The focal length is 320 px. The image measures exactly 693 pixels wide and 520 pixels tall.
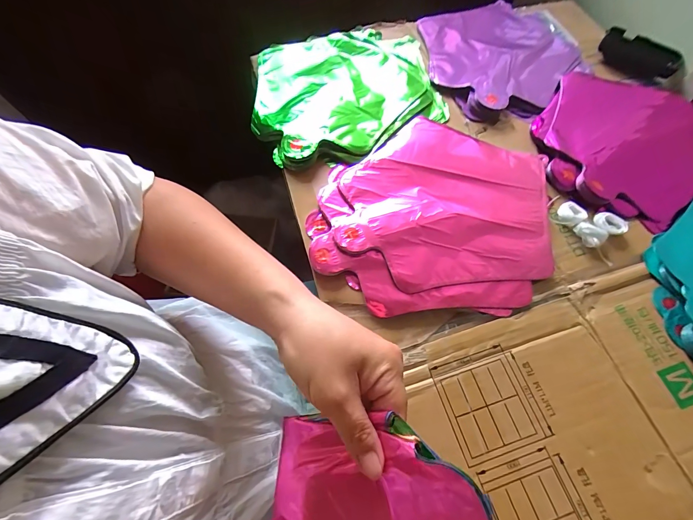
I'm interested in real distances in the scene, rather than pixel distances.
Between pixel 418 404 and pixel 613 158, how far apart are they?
392 millimetres

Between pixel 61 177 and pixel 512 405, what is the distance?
0.391 m

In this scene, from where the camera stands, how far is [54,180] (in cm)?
20.6

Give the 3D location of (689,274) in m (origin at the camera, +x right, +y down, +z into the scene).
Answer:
(0.363, 0.015, 0.337)

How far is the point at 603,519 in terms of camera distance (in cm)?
25.0

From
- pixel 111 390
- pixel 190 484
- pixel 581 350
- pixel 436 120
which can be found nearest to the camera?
pixel 111 390

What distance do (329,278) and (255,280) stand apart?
114 millimetres

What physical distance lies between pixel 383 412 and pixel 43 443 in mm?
170

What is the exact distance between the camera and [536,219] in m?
0.356

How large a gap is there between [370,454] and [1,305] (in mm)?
205

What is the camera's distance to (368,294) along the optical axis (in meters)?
0.323

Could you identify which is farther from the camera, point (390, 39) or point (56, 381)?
point (390, 39)

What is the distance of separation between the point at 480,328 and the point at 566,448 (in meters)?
0.116

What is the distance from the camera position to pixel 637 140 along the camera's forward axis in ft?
1.374

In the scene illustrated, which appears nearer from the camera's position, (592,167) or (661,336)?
(661,336)

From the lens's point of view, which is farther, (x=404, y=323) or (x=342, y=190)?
(x=342, y=190)

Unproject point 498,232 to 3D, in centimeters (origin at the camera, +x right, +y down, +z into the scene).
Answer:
(16.6, -3.0, 34.8)

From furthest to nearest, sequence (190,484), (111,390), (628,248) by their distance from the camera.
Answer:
1. (628,248)
2. (190,484)
3. (111,390)

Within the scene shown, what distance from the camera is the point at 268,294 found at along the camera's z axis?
0.222 m

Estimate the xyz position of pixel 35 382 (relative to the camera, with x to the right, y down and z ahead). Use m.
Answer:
(-0.140, 0.055, 0.143)

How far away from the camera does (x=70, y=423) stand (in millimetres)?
154

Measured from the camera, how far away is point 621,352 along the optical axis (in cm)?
30.3

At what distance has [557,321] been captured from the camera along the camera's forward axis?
0.316 m
